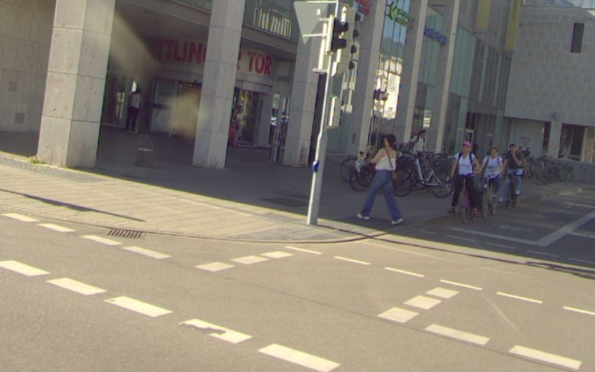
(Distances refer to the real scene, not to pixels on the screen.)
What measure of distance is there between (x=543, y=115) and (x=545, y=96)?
1623 millimetres

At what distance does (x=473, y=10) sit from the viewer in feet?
168

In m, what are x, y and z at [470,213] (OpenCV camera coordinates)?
(3.75, 0.57, 15.64)

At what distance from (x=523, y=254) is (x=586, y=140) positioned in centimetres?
5784

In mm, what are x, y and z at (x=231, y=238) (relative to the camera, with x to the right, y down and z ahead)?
(-909, 688, 9852)

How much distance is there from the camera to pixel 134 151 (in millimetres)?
21385

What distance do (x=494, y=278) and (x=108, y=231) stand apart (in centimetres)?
505

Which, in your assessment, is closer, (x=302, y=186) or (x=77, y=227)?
(x=77, y=227)

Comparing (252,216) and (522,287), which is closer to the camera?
(522,287)

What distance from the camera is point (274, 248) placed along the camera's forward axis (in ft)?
30.9

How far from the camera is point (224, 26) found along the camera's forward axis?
735 inches

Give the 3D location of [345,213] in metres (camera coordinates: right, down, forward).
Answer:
(0.95, 0.52, 14.17)

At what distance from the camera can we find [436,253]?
11.0 metres

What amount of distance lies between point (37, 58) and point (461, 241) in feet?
46.5

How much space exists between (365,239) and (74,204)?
14.9 feet

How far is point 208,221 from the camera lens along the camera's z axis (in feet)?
35.9

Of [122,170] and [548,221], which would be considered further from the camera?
[548,221]

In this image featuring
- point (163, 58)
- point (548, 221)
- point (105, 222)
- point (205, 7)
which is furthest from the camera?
point (163, 58)

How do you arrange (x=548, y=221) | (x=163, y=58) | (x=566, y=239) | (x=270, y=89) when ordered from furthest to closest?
(x=270, y=89)
(x=163, y=58)
(x=548, y=221)
(x=566, y=239)

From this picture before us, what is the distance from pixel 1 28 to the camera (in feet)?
63.6

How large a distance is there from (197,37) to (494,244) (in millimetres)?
17930

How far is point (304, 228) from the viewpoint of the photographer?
11.5 m

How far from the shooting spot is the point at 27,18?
2021cm
